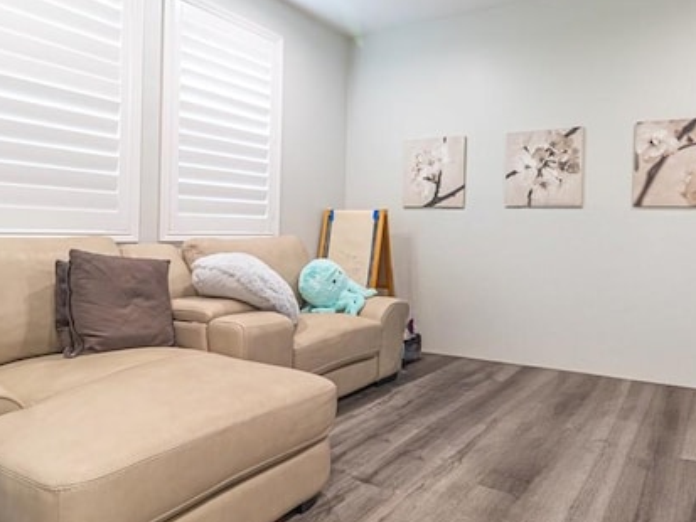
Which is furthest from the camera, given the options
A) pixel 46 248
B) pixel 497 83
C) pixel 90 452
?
pixel 497 83

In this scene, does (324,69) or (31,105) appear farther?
(324,69)

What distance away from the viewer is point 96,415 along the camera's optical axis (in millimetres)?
1452

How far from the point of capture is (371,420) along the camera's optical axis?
2627mm

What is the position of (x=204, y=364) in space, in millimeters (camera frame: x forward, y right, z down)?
(1922, -513, 382)

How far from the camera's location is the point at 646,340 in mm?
3122

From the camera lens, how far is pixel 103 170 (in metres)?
2.92

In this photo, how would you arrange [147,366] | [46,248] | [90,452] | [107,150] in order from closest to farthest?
[90,452], [147,366], [46,248], [107,150]

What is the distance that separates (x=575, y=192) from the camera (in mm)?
3369

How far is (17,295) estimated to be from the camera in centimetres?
225

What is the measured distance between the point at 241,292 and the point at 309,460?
1141mm

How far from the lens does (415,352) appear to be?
3.81m

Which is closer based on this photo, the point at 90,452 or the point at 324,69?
the point at 90,452

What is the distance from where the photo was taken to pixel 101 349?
7.36 ft

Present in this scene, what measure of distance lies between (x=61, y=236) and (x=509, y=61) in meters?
3.22

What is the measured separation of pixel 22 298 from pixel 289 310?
112 centimetres

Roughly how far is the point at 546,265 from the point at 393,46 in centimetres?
235

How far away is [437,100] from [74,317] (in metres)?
3.04

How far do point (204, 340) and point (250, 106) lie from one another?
1.97 meters

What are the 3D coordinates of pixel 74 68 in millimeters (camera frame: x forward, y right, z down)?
(2761, -1396, -1016)

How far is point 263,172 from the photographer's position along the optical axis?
3.85 meters

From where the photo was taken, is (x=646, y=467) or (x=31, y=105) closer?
(x=646, y=467)

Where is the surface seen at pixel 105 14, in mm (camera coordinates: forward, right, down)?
(2870, -1305, -1366)
